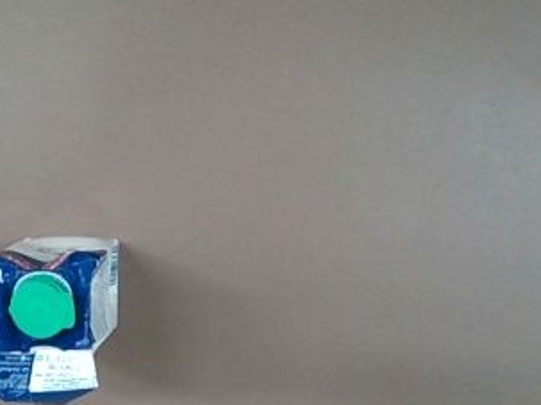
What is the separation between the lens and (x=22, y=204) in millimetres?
521

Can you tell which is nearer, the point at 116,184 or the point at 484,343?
the point at 116,184

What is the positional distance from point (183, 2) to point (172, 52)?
0.04 meters

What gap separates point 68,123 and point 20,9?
93 millimetres

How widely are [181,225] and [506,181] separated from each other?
0.26m

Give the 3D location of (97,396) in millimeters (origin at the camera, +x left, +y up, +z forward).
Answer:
(139, -157, 532)

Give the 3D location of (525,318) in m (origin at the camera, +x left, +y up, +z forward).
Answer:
(-0.206, -0.096, 0.591)

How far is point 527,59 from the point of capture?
58.8 centimetres

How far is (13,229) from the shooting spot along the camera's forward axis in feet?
1.71

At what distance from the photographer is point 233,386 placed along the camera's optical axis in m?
0.55

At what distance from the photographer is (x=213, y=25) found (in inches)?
21.48

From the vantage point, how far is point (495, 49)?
583 mm

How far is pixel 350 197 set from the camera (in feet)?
1.85

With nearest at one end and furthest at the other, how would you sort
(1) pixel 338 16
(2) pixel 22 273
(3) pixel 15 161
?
(2) pixel 22 273, (3) pixel 15 161, (1) pixel 338 16

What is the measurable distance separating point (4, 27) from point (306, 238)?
0.28m

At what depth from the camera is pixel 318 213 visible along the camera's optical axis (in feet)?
1.84

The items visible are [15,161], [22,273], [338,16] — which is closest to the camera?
[22,273]

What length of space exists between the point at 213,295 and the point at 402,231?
159 millimetres

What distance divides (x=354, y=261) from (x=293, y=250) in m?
0.05

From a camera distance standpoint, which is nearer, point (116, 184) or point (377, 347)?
point (116, 184)

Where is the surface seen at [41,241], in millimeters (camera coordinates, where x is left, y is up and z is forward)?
(175, -29, 512)

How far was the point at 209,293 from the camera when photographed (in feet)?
1.79

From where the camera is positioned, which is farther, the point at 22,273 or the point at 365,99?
the point at 365,99
